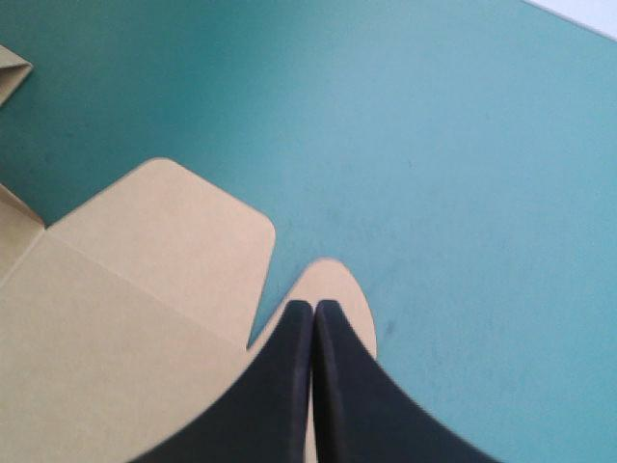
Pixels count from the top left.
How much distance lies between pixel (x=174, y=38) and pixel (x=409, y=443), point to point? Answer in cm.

41.6cm

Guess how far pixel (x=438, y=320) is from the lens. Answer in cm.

37.5cm

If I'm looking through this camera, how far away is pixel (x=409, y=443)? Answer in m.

0.063m

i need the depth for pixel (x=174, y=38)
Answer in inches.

16.4in

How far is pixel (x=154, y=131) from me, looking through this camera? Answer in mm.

393mm

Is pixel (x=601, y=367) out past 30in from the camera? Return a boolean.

false

